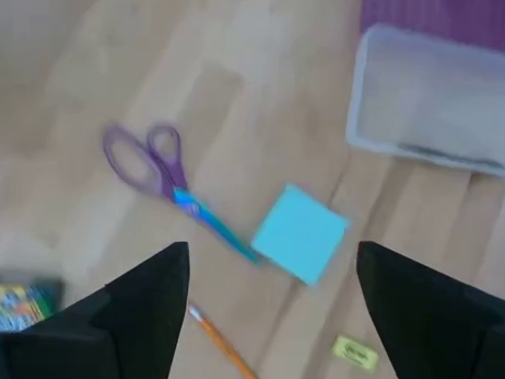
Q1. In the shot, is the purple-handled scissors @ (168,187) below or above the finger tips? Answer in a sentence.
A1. The purple-handled scissors @ (168,187) appears above the finger tips in the shot.

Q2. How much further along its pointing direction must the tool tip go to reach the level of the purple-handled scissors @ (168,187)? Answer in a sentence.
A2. Looking down the gripper's axis, the fingertips are behind the purple-handled scissors @ (168,187) by 245 mm.

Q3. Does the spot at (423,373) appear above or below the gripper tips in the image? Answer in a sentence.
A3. The spot at (423,373) appears below the gripper tips in the image.

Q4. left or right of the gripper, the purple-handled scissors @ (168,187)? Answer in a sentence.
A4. The lateral correction needed for the purple-handled scissors @ (168,187) is to the left.

